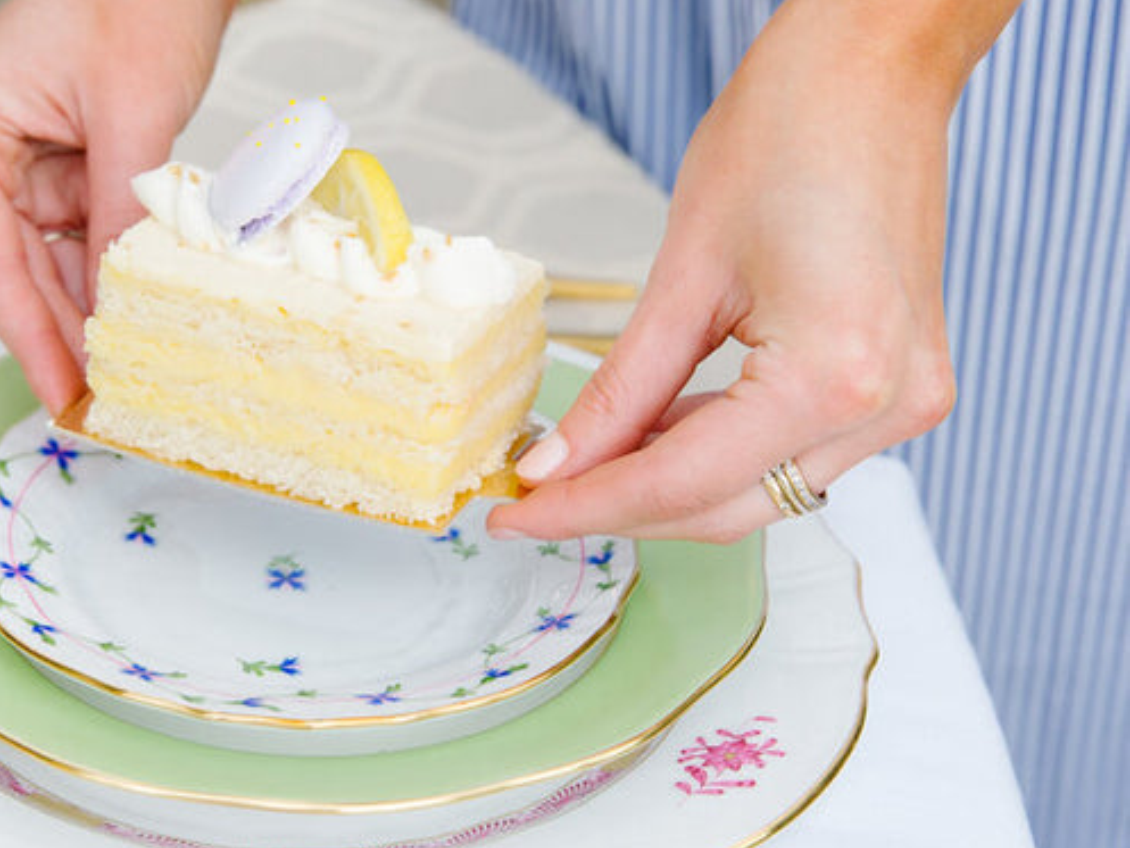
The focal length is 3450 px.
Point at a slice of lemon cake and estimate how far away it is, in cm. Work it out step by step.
Location: (314, 328)
Edges: (103, 264), (528, 403)
Size in the image = sqrt((528 - 103)^2 + (403 - 264)^2) = 447 px
Actual size ≈ 10.1 cm
Depth = focal length * actual size / size in the image = 3450 * 10.1 / 447 = 78.0 cm
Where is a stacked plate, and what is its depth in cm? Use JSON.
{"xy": [258, 689], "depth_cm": 72.9}
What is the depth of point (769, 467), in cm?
72.8
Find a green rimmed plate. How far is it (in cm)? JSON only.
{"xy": [248, 785], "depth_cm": 68.9}
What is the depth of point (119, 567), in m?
0.774
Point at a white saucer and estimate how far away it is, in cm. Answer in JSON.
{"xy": [271, 603], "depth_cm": 76.7}
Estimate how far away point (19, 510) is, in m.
0.774
